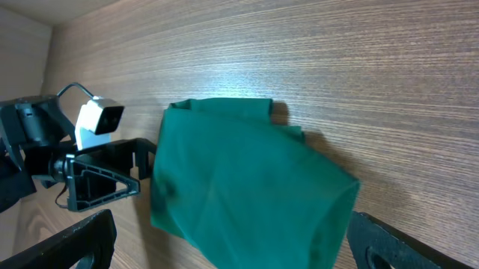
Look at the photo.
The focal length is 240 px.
The green cloth near (x=253, y=196) is located 0.155 metres from the end effector's fingertips.
